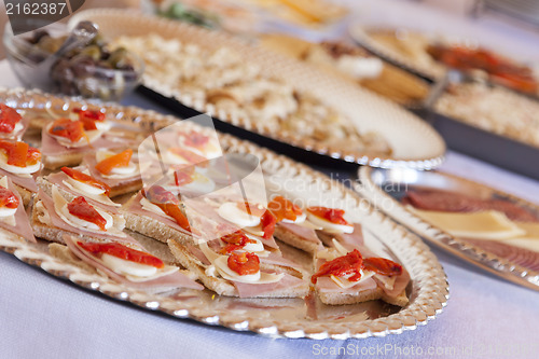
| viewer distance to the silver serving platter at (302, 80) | 1039 mm |
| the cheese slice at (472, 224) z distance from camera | 825 mm |
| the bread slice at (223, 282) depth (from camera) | 628 mm |
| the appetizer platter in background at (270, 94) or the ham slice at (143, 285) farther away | the appetizer platter in background |
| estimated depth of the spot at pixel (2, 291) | 599 mm |
